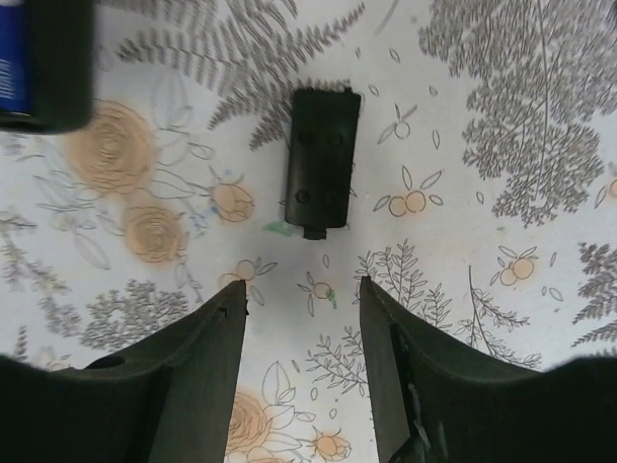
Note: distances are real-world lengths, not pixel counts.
distance from pixel (x=297, y=284) to pixel (x=297, y=213) - 3.5 cm
direct distance pixel (x=14, y=101)–pixel (x=119, y=75) - 7.5 cm
deeper of pixel (x=14, y=101) and pixel (x=119, y=75) - pixel (x=119, y=75)
proximity winner pixel (x=551, y=385) vs pixel (x=297, y=284) - pixel (x=551, y=385)
pixel (x=593, y=324) depth value - 19.1 cm
pixel (x=540, y=14) distance from lens - 15.6 cm
pixel (x=297, y=213) camera distance - 17.3 cm
true distance pixel (x=551, y=385) to pixel (x=540, y=14) - 16.9 cm
